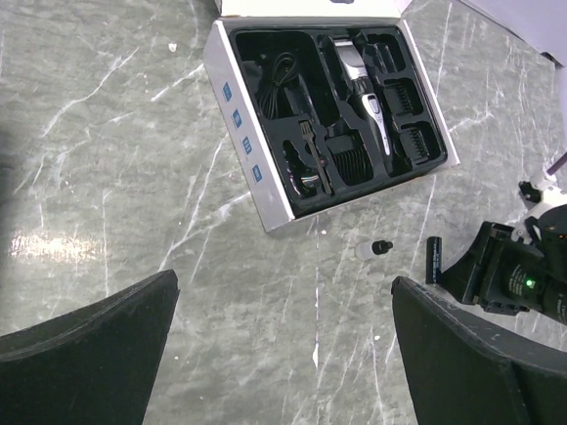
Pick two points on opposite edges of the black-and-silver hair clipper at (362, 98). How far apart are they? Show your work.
Real size ≈ 17.3 cm
Opposite edges: (341, 40), (390, 172)
Size in pixels = √((390 − 341)² + (172 − 40)²) = 141 px
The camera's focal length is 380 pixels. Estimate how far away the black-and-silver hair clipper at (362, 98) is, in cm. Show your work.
Depth = focal length × real size / size in pixels = 380 × 17.3 / 141 = 46.6 cm
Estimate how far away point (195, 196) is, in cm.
38.3
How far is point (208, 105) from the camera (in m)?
0.408
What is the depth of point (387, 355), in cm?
46.3
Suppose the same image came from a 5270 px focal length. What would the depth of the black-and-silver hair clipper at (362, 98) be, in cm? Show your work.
Depth = focal length × real size / size in pixels = 5270 × 17.3 / 141 = 646.6 cm
